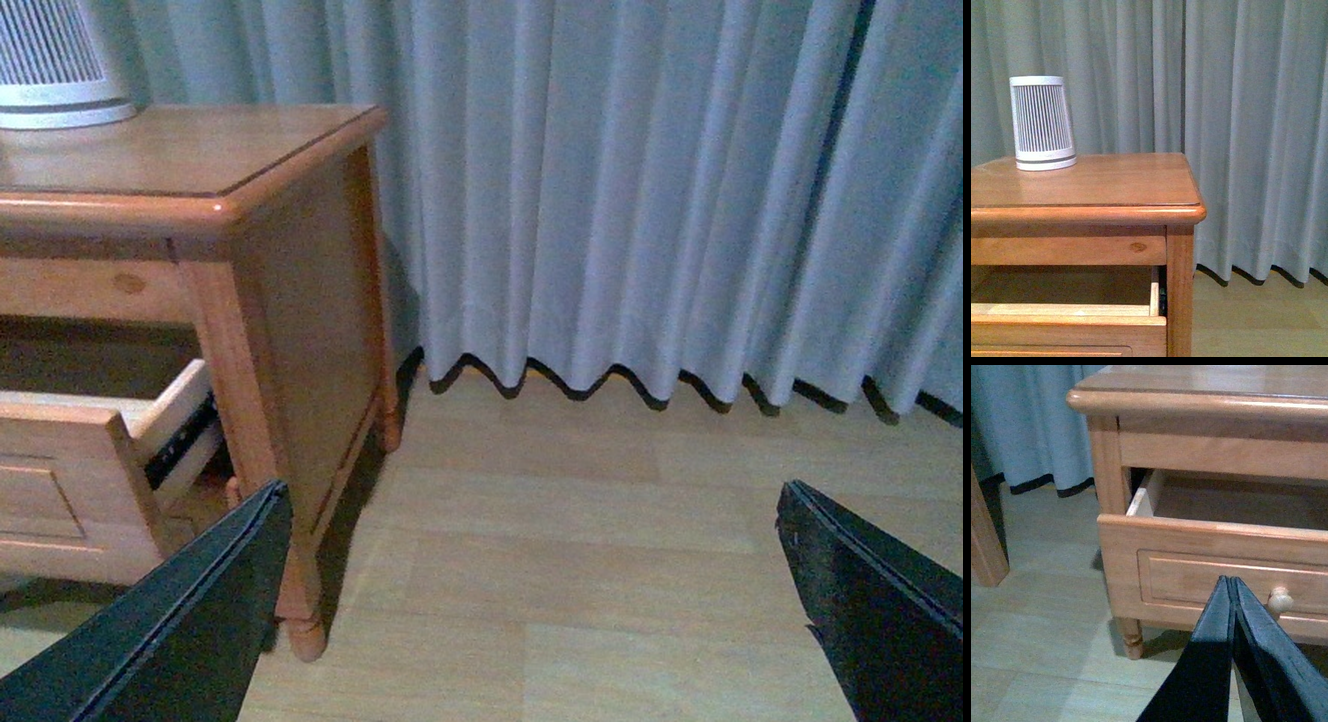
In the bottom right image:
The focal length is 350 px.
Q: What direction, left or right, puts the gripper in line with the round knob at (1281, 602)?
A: Right.
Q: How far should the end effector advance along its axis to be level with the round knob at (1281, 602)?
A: 17.6 centimeters.
